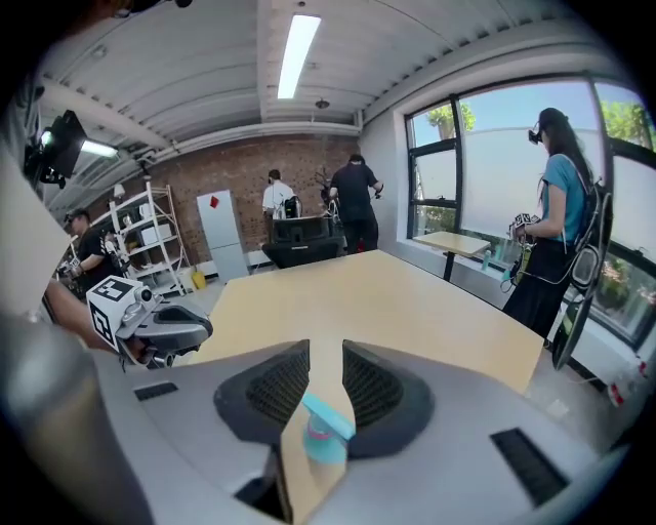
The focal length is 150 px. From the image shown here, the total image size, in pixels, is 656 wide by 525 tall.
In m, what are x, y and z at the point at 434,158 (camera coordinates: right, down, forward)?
(1.586, -1.595, 1.743)

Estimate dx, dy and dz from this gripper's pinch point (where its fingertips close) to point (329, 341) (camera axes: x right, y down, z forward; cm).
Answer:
(1.5, 16.1, 30.7)

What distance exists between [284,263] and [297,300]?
461mm

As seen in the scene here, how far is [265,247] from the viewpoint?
928mm

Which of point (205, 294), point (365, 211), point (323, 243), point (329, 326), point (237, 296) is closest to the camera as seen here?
point (329, 326)

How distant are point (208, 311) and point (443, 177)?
3.805 m

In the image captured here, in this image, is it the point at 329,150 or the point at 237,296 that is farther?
the point at 329,150

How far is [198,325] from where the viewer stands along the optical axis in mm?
152

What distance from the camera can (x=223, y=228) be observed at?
6.866 ft

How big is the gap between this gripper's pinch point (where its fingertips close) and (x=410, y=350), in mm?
375

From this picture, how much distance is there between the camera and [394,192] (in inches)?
92.10

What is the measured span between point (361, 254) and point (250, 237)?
99.91 inches

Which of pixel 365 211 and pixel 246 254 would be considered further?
pixel 246 254

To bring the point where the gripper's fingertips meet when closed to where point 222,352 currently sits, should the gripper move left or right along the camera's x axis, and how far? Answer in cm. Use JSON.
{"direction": "left", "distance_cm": 30.3}

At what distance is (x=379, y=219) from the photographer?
2.872 metres

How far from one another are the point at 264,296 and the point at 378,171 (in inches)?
115.04

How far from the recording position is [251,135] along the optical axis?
2005mm

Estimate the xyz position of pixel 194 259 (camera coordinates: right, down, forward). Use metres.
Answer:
(-2.649, -0.131, 2.554)

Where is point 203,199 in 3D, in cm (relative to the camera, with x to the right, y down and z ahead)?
(-181.6, -99.0, 183.1)

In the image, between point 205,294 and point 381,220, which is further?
point 381,220

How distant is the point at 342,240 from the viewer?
956 mm

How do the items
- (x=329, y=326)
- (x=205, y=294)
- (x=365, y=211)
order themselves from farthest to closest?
(x=205, y=294) > (x=365, y=211) > (x=329, y=326)

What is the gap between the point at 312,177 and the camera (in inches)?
109.56

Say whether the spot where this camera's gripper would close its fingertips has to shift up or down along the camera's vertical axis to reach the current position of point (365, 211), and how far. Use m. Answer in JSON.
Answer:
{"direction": "up", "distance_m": 0.713}

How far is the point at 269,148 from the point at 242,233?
1663 mm

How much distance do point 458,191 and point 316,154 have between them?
252.0 centimetres

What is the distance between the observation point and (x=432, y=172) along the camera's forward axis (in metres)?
1.877
